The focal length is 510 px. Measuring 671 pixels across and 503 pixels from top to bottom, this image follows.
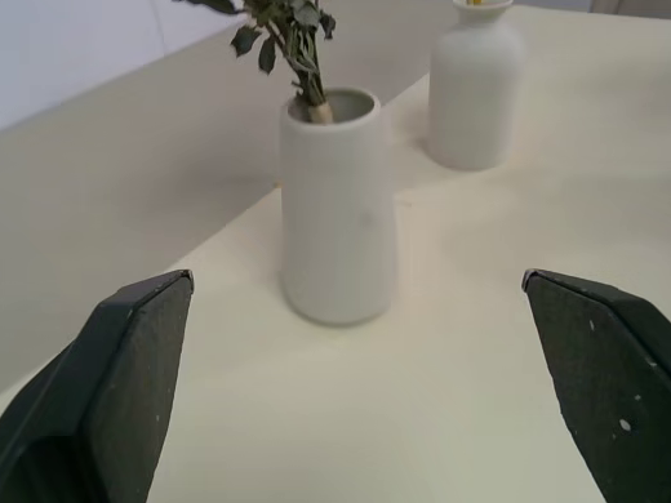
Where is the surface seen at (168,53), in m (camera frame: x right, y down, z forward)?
(-0.254, -0.302, 0.760)

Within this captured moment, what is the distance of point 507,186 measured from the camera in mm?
443

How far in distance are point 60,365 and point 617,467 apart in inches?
3.14

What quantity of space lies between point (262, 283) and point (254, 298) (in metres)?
0.016

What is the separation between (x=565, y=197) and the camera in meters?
0.425

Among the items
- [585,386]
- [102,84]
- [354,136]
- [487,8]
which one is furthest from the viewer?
[102,84]

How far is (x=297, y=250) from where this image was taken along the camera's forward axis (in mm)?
303

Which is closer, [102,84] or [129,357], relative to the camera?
[129,357]

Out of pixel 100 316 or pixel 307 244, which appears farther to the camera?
pixel 307 244

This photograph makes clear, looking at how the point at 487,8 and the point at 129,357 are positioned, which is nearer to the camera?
the point at 129,357

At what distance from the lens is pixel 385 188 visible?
298 millimetres

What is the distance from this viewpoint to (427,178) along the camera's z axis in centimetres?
46.0

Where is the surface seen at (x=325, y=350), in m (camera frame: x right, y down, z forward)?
(-0.006, 0.062, 0.320)

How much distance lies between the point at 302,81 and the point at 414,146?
24.9 centimetres

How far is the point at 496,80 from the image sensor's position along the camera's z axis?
415 millimetres

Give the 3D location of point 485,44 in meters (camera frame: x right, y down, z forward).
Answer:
(0.116, -0.161, 0.399)

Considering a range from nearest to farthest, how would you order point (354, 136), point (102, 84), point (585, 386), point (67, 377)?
point (67, 377)
point (585, 386)
point (354, 136)
point (102, 84)

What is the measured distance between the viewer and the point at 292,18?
24.4cm

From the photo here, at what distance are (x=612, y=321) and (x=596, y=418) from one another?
0.054ft

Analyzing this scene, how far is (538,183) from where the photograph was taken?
443mm

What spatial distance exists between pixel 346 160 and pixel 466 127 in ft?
0.692

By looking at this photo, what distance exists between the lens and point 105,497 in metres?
0.061

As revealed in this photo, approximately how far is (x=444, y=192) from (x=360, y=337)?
6.84 inches
